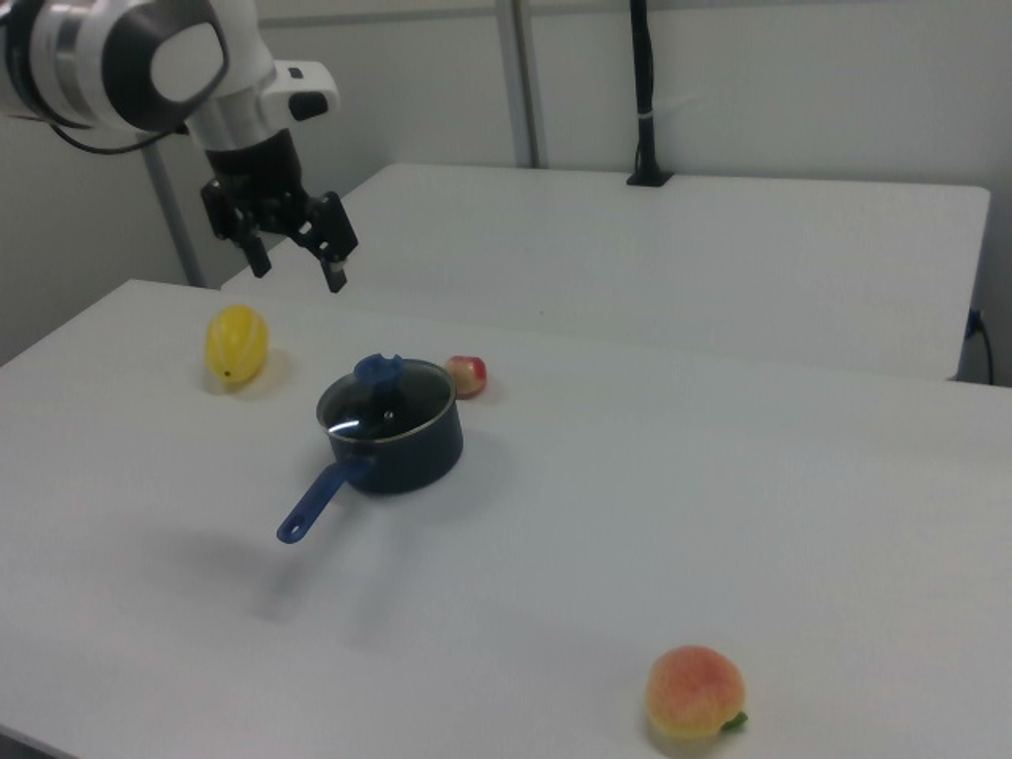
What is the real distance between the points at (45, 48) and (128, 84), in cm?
7.2
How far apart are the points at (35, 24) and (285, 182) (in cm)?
22.8
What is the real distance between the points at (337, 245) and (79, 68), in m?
0.267
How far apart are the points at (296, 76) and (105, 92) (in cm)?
18.5
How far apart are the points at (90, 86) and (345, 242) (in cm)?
27.0
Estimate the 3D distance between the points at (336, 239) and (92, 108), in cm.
24.1
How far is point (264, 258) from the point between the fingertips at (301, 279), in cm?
4.6
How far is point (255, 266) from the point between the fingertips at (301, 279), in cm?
4.8
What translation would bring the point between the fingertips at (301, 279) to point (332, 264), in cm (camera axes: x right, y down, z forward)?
4.0, -0.8, -4.9
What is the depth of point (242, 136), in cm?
79.9
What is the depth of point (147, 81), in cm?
67.7
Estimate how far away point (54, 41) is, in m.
0.681
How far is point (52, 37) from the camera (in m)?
0.682
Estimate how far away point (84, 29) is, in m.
0.671
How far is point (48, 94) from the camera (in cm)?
70.0
